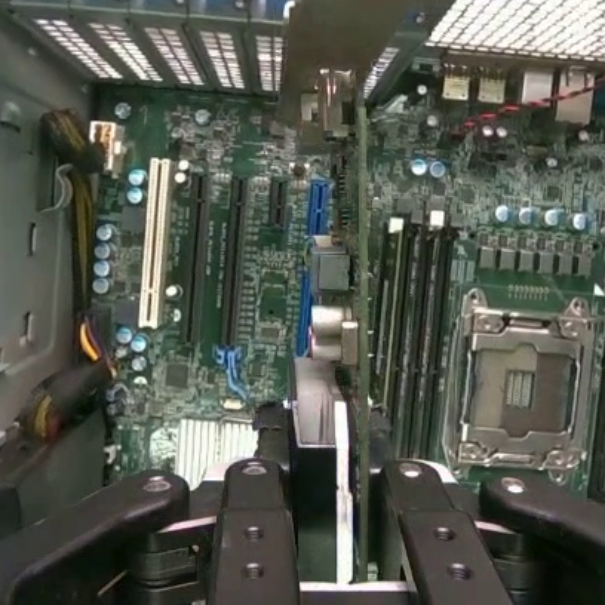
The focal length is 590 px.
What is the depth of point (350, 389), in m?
0.125
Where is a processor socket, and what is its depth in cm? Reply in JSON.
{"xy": [516, 412], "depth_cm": 30.9}
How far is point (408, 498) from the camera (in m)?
0.100
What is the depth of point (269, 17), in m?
0.197
